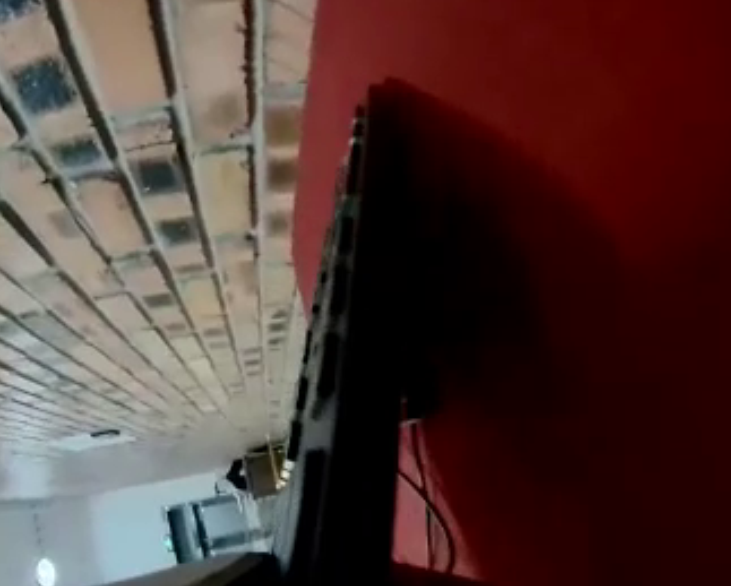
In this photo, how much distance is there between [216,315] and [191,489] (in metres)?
5.815

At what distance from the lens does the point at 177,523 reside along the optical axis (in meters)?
4.466

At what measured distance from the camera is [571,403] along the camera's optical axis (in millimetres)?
83

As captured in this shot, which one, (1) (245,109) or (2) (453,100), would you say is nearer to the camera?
(2) (453,100)

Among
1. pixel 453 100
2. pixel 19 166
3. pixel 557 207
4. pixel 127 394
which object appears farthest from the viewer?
pixel 127 394

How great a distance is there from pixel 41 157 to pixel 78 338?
355 millimetres

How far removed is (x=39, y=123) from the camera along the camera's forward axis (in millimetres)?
187

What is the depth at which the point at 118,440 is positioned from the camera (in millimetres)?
1125

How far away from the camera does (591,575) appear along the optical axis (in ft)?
0.224

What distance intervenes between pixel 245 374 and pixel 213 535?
5747 mm

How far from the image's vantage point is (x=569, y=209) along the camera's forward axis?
3.27 inches

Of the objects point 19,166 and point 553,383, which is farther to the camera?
point 19,166

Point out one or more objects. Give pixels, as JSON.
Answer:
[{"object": "keyboard", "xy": [336, 440]}]

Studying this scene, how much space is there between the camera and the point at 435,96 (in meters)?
0.125

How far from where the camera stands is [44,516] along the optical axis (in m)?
3.323

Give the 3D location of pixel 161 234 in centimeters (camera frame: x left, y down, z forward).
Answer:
(21.8, -7.4, 34.3)

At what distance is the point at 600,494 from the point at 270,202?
369 mm

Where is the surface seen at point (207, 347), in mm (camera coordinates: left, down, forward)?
(315, 100, 633)
